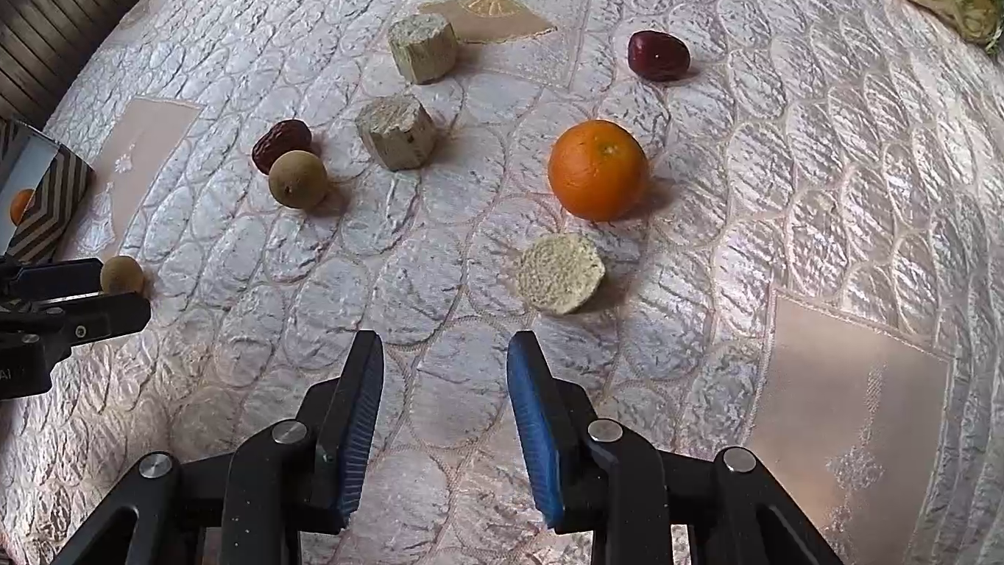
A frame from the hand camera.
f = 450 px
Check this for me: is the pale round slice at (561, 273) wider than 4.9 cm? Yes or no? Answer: No
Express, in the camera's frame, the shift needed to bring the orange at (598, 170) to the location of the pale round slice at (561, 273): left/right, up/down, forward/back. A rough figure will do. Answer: Left 1 cm, down 3 cm, back 0 cm
